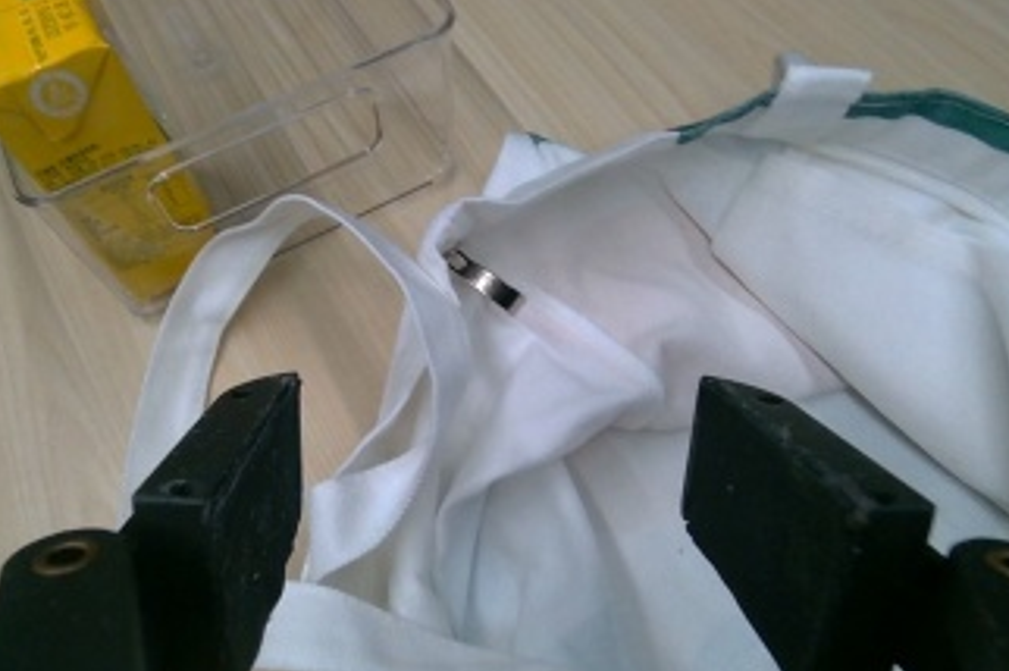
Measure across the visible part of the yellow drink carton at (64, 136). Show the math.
Real span ~ 4.0 cm
Edges: (17, 164), (136, 94)
Span in the image = sqrt((136 - 17)**2 + (164 - 94)**2) = 138 px
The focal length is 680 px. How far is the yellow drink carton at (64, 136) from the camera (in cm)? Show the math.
Distance from the camera = focal length * real span / span in the image = 680 * 4.0 / 138 = 19.7 cm
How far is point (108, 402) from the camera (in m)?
0.264
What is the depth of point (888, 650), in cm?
6.9
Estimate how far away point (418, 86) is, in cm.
24.9
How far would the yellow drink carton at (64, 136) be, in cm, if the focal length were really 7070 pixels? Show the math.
Distance from the camera = focal length * real span / span in the image = 7070 * 4.0 / 138 = 204.9 cm
